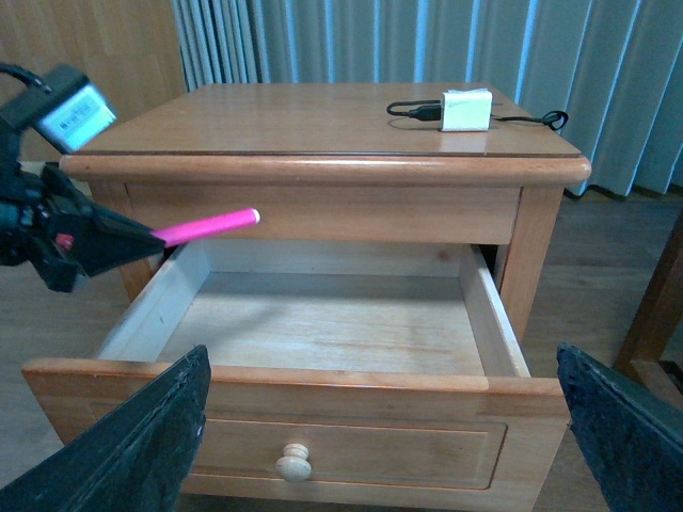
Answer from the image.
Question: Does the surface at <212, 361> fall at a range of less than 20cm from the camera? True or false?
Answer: false

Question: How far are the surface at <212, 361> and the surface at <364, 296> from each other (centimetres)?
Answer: about 19.0cm

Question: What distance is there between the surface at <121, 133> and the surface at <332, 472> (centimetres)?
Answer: about 39.3cm

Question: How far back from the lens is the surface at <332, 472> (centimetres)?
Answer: about 31.7cm

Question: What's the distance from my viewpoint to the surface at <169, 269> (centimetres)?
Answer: about 45.3cm

